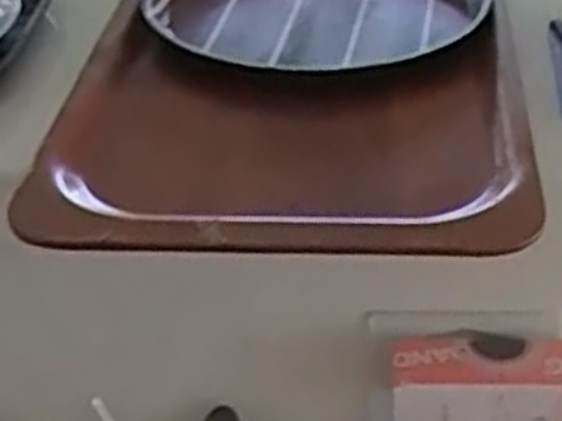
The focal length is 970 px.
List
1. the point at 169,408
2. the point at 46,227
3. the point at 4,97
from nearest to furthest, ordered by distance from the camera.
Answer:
the point at 46,227, the point at 4,97, the point at 169,408

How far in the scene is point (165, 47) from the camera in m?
0.76

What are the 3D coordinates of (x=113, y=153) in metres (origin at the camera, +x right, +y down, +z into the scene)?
(-0.111, -0.038, 0.666)

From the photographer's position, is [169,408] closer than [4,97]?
No

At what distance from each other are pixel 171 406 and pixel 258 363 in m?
0.09

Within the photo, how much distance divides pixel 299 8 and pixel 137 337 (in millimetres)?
300

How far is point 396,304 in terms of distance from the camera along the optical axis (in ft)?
2.32

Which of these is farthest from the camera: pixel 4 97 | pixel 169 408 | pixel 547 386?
pixel 169 408

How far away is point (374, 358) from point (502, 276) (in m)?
0.13

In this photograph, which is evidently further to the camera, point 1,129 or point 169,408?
point 169,408

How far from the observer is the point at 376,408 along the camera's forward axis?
0.78 m

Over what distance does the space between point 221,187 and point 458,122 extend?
0.549ft

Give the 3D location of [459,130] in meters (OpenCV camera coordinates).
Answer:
(0.120, -0.054, 0.654)

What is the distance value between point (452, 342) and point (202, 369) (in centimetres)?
21.1

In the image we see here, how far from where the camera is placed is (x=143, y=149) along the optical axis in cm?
67.8

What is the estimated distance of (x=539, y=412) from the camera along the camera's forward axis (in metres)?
0.66

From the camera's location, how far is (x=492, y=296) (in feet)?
2.27

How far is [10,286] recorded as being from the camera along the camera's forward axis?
0.73 meters

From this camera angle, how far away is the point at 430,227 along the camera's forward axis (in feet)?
1.77

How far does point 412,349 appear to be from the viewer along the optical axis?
2.275 feet

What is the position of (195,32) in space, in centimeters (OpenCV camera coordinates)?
(-6.6, -13.8, 77.8)

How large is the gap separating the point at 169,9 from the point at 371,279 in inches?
11.17

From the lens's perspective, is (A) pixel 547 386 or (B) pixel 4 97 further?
(B) pixel 4 97
